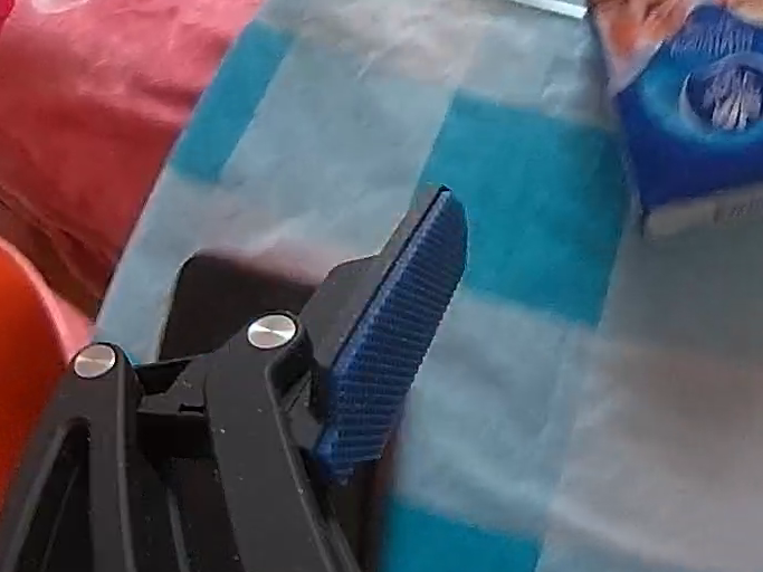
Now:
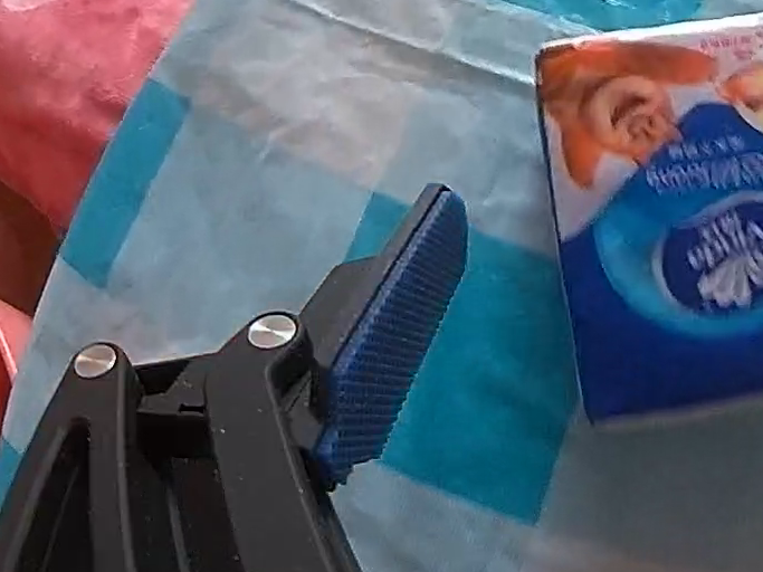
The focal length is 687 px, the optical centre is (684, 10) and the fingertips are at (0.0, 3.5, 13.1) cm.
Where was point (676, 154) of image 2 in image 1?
[690, 33]
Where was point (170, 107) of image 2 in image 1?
[271, 44]
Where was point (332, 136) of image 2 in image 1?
[419, 55]
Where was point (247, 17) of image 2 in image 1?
out of view
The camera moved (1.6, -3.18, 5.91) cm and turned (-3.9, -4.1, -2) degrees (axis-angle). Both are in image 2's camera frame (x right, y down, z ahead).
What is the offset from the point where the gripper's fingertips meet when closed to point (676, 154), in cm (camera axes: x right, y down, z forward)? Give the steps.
Same point in image 1: (690, 33)
Lens distortion: small
With the camera's turn undone = (690, 33) rotated by (3.9, 4.1, 2) degrees = (739, -13)
Parallax in y = -13 - 154 = -167 px
Pixels from centre = -13 - 10 = -23 px
Depth = (focal length · move down - pixels from centre · move ahead) / parallax = (687 · (-3.18) - (-23) · 5.91) / (-167) = (-2184.66 - (-135.93)) / (-167) = -2048.73 / (-167) = 12.3 cm
Right of the camera = (x - centre x) · depth / focal length = (676 - 684) · 12.3 / 687 = -0.1 cm
Down from the camera = (y - centre y) · depth / focal length = (154 - 10) · 12.3 / 687 = 2.6 cm
Offset = (right, down, depth) - fingertips = (-0.1, 2.6, 12.3) - (0.0, 3.5, 13.1) = (-0.1, -0.9, -0.8) cm
Between the fingers? maybe
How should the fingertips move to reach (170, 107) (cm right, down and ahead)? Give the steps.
Same point in image 1: (271, 44)
Lens distortion: too large to triangulate
Estimated depth ≈ 13.7 cm
Right of the camera ≈ -13.1 cm
Down from the camera ≈ 2.5 cm
Offset = (right, down, depth) - fingertips = (-13.1, 2.5, 13.7) - (0.0, 3.5, 13.1) = (-13.1, -1.0, 0.6) cm
Between the fingers? no
